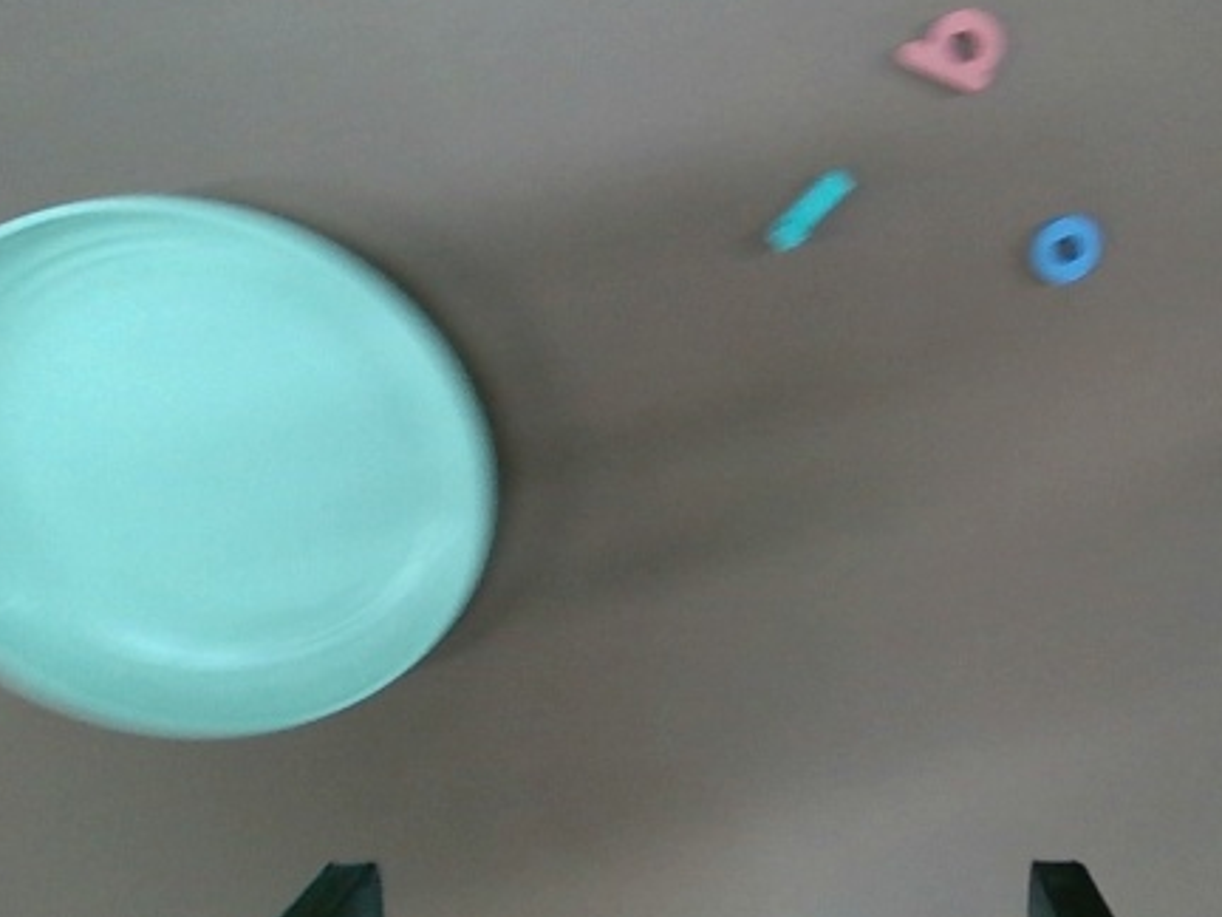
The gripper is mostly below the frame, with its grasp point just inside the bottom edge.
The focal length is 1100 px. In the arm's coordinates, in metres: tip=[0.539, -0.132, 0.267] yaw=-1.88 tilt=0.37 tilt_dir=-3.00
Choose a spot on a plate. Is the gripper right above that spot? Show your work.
Plate: pixel (182, 482)
Where the gripper would land: (629, 353)
Gap right in the picture ≈ -0.163 m
Gap up in the picture ≈ -0.033 m
Picture right, in the arm's axes = (cos(yaw), sin(yaw)) = (cos(-1.88), sin(-1.88)) = (-0.304, -0.953)
Picture up, in the arm's axes = (-sin(yaw), cos(yaw)) = (0.953, -0.304)
Move = gap right · picture right + gap up · picture up = -0.163 · (-0.304, -0.953) + (-0.033) · (0.953, -0.304) = (0.018, 0.165) m
Target = tip + move = (0.539, -0.132) + (0.018, 0.165) = (0.557, 0.033) m
Length of the move = √(0.018² + 0.165²) = 0.166 m
Lined up (within 0.02 m)? 0.166 ≥ 0.02, so no
